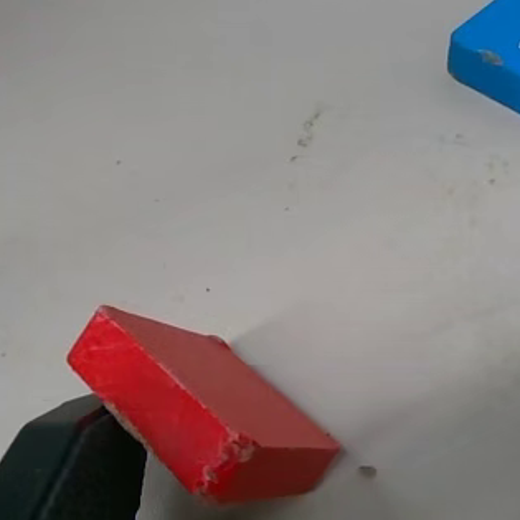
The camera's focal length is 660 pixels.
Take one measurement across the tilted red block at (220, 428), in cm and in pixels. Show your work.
Real size ≈ 3.5 cm
Endpoints: (92, 317), (296, 494)
Apparent size = √((296 - 92)² + (494 - 317)²) = 270 px
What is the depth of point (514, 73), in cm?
13.1
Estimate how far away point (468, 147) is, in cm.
13.6
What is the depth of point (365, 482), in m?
0.102
